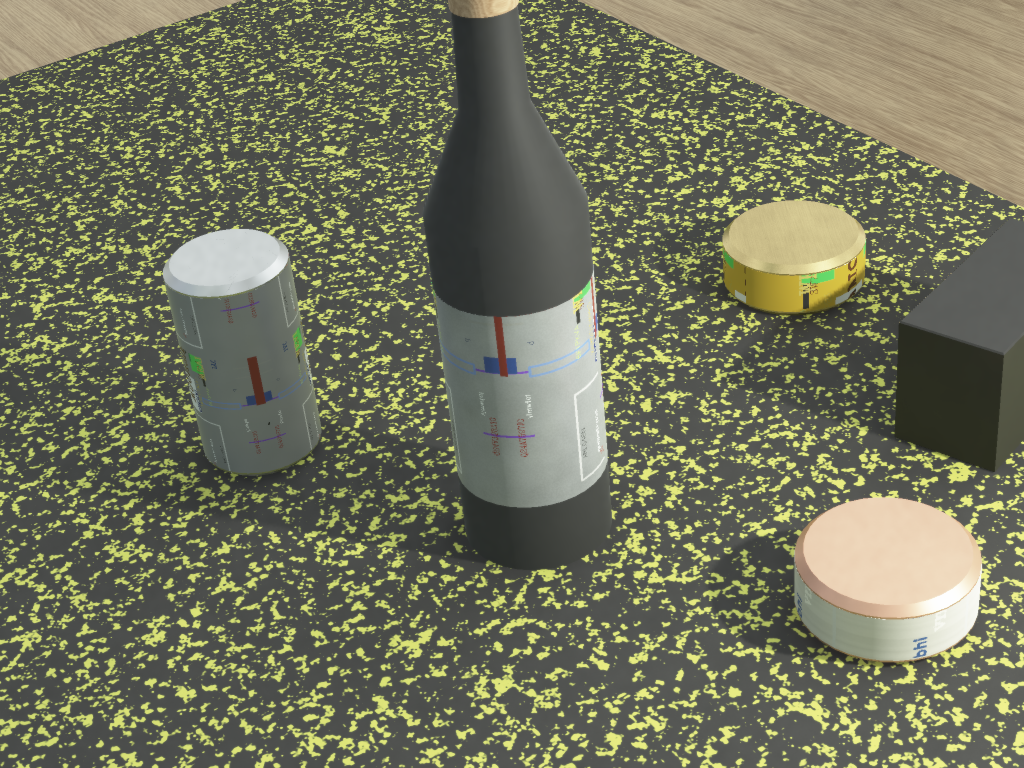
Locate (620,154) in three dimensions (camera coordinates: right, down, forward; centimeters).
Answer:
(7.6, -16.0, 124.6)

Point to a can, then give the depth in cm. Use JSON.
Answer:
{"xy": [243, 350], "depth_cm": 92.4}

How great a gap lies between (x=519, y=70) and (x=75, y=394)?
16.36 inches

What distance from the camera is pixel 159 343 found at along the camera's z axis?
43.16 inches

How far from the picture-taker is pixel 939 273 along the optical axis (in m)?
1.081

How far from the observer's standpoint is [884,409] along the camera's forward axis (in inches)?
38.30

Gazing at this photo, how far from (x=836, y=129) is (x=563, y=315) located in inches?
19.77

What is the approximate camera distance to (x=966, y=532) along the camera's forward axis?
830 mm

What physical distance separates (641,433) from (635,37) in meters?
0.527

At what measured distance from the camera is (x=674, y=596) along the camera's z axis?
0.863m

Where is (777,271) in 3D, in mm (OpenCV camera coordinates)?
(155, -66, 1039)

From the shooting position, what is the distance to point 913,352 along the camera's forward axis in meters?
0.913

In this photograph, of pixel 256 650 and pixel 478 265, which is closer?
pixel 478 265

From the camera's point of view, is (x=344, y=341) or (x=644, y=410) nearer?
(x=644, y=410)

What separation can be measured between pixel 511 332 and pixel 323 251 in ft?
1.275

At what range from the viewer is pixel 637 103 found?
1310mm

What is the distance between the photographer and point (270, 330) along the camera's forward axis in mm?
926

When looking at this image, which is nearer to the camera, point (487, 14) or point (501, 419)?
point (487, 14)
